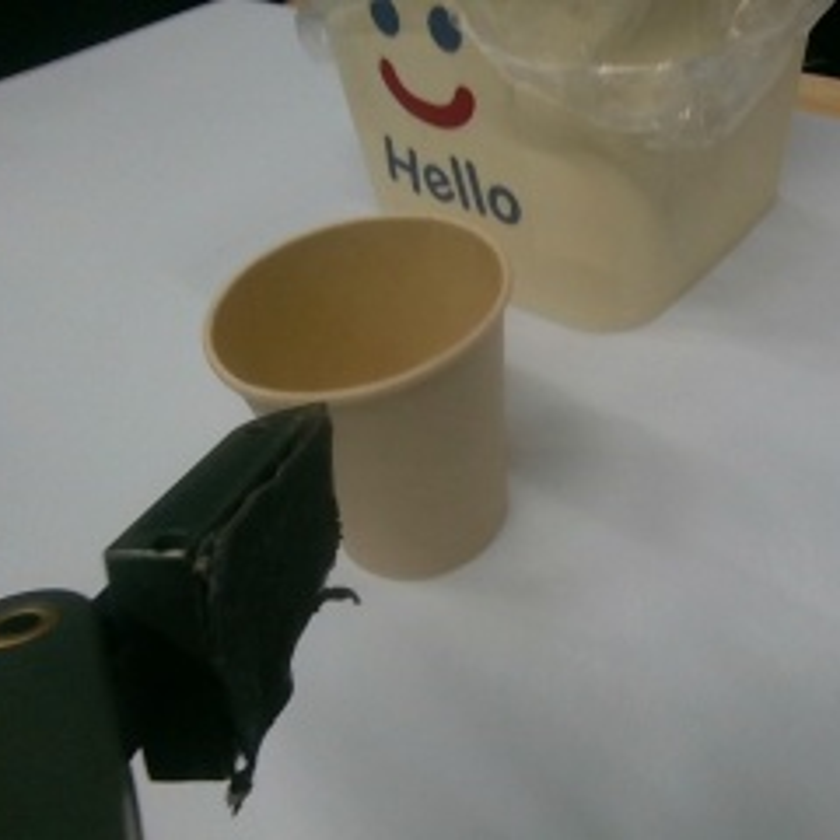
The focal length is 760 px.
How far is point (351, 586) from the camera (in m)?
0.221
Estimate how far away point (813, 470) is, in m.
0.234
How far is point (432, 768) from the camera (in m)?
0.181
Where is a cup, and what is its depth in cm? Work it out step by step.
Pixel: (358, 323)
Edge pixels: (357, 222), (357, 561)
Size in the image = 561 − 222 = 339 px
True size ≈ 9.4 cm
Distance from the camera = focal length × true size ÷ size in the image = 760 × 9.4 ÷ 339 = 21.1 cm
